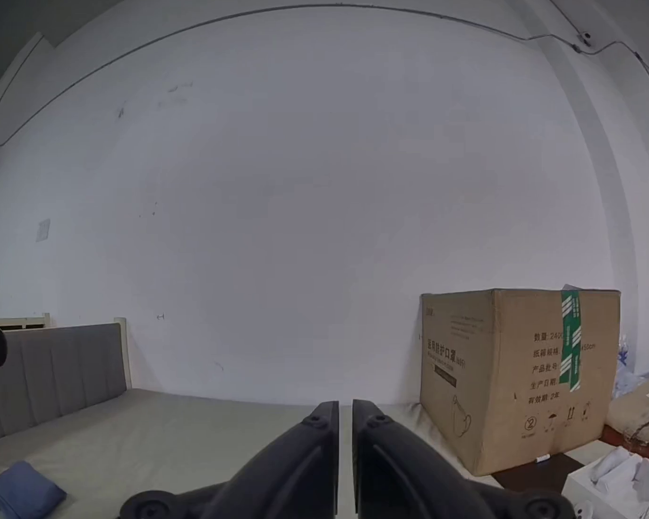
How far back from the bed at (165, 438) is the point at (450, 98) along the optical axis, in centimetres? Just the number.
62.3

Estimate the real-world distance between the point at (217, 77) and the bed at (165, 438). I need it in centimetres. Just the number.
191.8

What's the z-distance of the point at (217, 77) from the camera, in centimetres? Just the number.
141.3

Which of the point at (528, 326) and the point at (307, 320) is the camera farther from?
point at (307, 320)

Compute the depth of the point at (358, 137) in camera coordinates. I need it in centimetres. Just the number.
127.1

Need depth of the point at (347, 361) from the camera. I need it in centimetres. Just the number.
110.6

